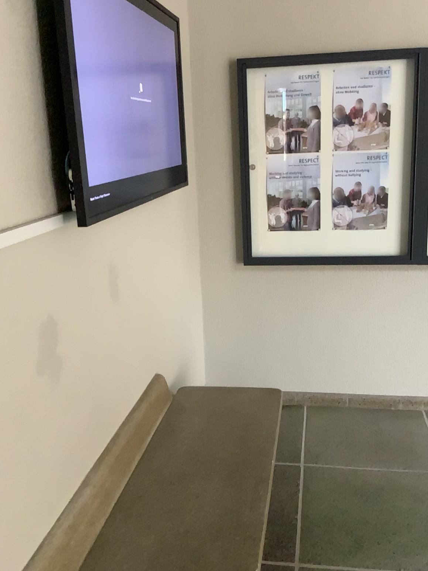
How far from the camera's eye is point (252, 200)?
3311mm

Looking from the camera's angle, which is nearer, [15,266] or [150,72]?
[15,266]

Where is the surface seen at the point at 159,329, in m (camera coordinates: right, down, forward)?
(-0.25, 0.20, 2.66)

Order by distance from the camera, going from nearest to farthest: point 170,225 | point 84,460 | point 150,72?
point 84,460 < point 150,72 < point 170,225

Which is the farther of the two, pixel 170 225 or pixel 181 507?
pixel 170 225

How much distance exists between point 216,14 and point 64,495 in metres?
2.51

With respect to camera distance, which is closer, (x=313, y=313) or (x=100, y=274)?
(x=100, y=274)

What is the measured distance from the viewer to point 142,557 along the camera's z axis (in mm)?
1689

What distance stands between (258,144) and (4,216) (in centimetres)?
210

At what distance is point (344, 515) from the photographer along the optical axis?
8.27 feet

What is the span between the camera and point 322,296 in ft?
11.2

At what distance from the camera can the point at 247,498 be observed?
6.33ft

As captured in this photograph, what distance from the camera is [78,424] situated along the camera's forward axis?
5.92 ft

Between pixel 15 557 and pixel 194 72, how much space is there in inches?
101

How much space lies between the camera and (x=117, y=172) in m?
1.87

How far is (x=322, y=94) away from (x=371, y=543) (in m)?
2.18

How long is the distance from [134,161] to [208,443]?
3.59 feet

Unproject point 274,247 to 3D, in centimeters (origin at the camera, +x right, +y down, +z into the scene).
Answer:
(35, -22, 338)

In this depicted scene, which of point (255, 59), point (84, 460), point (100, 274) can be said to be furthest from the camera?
point (255, 59)

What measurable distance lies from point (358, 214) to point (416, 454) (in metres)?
1.30

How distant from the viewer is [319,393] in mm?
3552

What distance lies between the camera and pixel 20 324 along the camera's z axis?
144 cm

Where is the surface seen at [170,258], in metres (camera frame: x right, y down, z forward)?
(-0.21, -0.13, 2.83)
